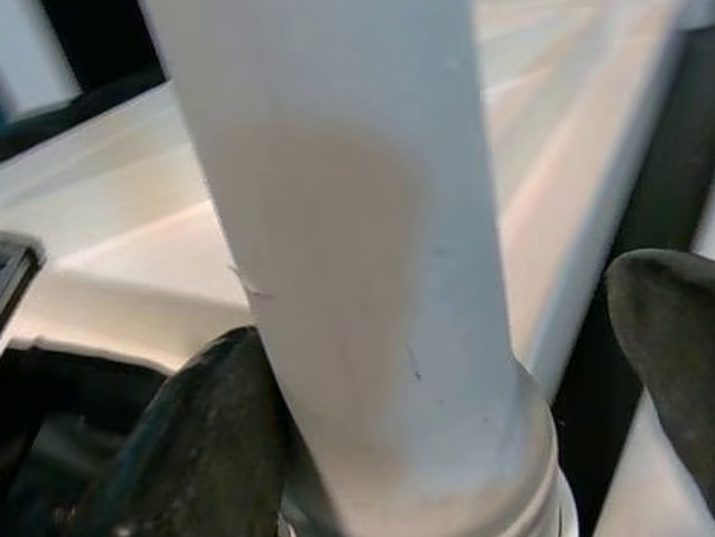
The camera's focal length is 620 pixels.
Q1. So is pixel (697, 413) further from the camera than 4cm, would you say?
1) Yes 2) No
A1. 1)

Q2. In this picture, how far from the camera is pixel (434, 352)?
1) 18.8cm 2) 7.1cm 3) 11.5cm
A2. 2)

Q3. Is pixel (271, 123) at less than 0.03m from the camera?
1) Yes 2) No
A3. 2)

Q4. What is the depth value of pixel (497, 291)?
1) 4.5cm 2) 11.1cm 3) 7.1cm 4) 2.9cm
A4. 3)

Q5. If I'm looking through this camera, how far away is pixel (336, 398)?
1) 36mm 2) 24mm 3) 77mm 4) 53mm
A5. 3)

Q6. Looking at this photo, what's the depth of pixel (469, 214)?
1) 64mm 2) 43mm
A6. 1)

